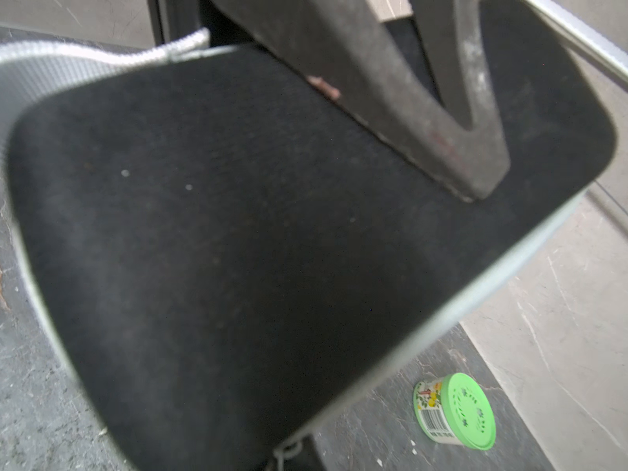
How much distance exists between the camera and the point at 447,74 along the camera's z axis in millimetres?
74

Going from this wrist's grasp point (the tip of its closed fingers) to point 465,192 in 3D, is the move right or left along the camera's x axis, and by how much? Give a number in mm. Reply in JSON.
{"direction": "right", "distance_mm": 50}

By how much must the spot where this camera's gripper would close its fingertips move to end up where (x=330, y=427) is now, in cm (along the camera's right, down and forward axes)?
(2.6, 12.9, 17.4)

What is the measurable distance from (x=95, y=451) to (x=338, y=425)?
8.32 inches

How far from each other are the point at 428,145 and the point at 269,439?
0.217 feet

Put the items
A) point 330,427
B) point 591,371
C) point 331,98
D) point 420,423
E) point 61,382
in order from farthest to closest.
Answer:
1. point 591,371
2. point 420,423
3. point 330,427
4. point 61,382
5. point 331,98

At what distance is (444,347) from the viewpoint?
412mm

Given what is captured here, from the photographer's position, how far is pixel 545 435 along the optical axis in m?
0.420

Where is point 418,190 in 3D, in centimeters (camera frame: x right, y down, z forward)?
(2.6, -1.1, 7.0)

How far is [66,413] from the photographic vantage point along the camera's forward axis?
17.2 centimetres

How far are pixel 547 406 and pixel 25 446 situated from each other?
58.6 centimetres

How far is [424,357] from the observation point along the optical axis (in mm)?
381

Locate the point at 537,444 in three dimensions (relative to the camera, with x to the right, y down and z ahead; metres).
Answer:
(0.313, 0.278, 0.417)

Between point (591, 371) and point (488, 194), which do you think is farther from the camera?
point (591, 371)

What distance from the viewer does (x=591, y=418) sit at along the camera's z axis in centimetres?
38.6

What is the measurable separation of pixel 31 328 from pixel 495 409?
1.796 feet

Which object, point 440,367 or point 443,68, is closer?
point 443,68

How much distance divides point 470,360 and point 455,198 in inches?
17.47

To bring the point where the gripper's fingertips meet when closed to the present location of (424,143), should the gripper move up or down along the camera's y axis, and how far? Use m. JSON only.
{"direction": "up", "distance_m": 0.071}

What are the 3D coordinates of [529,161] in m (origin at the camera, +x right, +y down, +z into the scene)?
(0.062, -0.020, 0.085)

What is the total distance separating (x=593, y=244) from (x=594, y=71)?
0.596ft

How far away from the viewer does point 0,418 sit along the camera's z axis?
15.4cm

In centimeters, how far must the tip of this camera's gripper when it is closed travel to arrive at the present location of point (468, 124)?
9.5

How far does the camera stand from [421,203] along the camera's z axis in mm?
70

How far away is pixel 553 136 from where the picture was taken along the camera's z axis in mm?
90

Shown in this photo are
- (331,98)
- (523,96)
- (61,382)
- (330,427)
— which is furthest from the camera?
(330,427)

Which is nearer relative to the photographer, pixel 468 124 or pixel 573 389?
pixel 468 124
